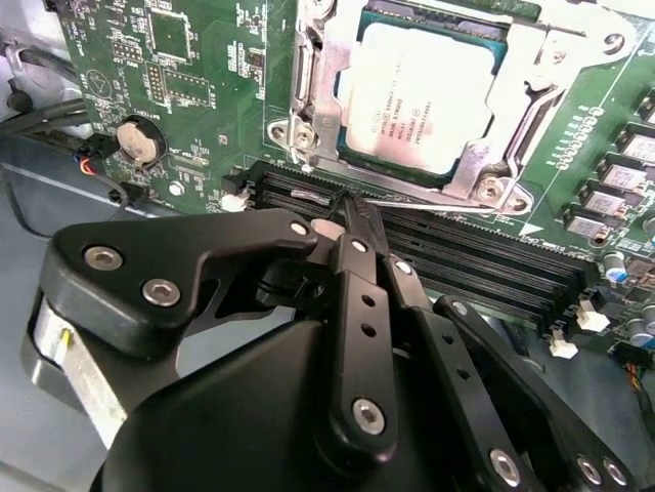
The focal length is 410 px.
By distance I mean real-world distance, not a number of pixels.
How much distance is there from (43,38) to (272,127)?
0.409 feet

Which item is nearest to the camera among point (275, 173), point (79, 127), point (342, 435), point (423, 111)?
point (342, 435)

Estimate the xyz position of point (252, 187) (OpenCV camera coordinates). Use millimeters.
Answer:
(-30, -23, 166)

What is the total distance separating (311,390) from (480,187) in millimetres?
100

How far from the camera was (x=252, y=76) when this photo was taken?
0.490 ft

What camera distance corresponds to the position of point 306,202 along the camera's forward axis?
0.17m

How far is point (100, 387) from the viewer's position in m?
0.07

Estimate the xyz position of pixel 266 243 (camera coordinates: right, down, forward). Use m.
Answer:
(-0.015, 0.000, 0.103)

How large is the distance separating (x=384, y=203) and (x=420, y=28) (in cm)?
6.6

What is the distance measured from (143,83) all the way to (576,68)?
0.16 m

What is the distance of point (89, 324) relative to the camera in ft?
0.23

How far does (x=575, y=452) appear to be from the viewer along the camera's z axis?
82mm

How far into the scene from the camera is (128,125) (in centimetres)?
17.7

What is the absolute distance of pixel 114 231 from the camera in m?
0.08

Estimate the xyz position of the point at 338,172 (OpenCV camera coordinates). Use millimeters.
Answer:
(5, -28, 163)

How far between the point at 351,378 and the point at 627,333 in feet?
0.51

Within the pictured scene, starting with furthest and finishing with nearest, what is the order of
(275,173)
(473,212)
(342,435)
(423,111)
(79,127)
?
(79,127) → (275,173) → (473,212) → (423,111) → (342,435)

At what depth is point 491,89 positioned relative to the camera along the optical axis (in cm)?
12.0

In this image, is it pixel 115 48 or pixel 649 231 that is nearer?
pixel 649 231

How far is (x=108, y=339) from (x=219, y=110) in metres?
0.12

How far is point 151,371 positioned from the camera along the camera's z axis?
0.07 meters

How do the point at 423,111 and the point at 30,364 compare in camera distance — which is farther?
the point at 423,111

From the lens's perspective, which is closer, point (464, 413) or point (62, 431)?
point (464, 413)
